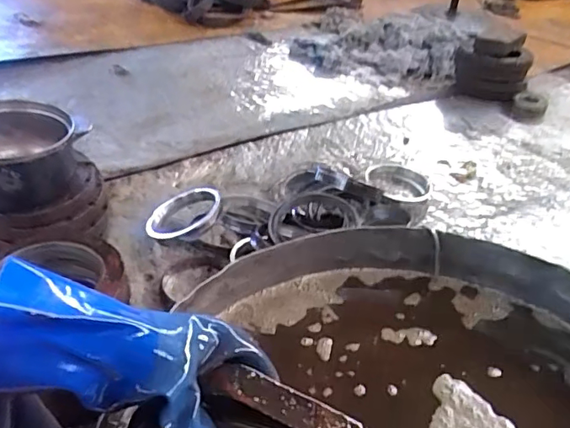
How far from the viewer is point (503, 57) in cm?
175.2

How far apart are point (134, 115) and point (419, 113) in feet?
2.945

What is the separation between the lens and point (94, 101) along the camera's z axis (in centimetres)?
176.9

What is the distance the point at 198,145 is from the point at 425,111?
2.322ft

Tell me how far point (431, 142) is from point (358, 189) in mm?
496

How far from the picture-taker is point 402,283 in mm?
684

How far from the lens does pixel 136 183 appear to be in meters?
1.316

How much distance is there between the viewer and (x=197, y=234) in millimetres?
1159

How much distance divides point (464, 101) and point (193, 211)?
101.7 cm

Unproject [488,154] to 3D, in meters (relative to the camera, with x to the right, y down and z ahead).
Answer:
(0.589, -0.172, 1.540)

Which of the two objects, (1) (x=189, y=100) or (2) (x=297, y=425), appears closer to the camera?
(2) (x=297, y=425)

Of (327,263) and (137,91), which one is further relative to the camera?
(137,91)

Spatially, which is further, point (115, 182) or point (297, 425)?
point (115, 182)

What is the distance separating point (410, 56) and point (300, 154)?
0.812m

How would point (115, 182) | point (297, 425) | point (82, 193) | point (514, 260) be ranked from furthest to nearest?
point (115, 182) > point (82, 193) > point (514, 260) > point (297, 425)

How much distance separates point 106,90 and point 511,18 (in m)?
1.951

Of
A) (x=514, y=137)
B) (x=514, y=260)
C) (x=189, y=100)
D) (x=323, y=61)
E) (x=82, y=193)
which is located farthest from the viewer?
(x=323, y=61)

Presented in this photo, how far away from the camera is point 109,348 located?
365 millimetres

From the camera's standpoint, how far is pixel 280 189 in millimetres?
1351

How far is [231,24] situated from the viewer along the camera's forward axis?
8.121 feet

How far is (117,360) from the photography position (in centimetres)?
36.9

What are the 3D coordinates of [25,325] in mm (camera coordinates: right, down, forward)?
(-168, 72, 345)

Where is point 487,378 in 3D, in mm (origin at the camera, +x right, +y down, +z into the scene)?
(214, 174, 564)
